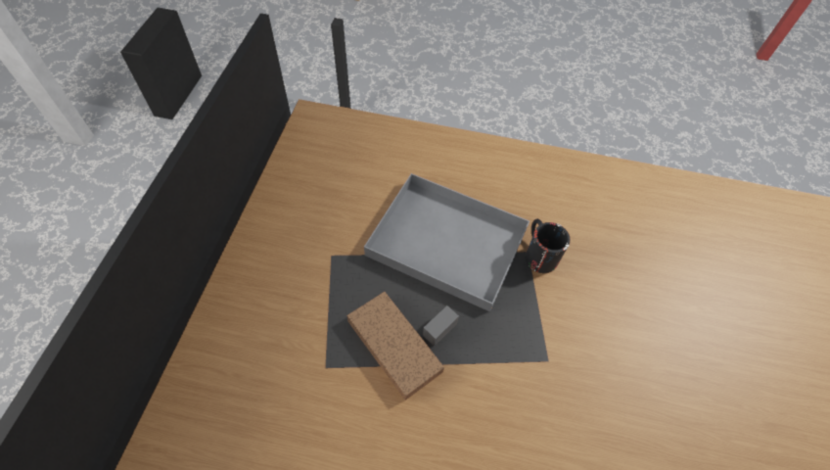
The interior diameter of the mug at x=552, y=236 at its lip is 61 mm.
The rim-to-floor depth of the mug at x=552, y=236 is 82 mm.
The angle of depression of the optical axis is 57 degrees.
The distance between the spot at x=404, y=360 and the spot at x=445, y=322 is 104 mm.
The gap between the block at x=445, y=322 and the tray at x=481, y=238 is 44 mm.
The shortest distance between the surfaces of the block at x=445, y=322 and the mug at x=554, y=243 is 204 mm.
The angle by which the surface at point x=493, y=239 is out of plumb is 90 degrees.
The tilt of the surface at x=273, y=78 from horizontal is 90 degrees.
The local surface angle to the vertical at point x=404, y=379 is 90 degrees.
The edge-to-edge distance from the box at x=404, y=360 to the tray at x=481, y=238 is 67 mm.
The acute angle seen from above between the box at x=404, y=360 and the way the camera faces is 40 degrees.
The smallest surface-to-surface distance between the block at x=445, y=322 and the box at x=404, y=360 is 13 mm.
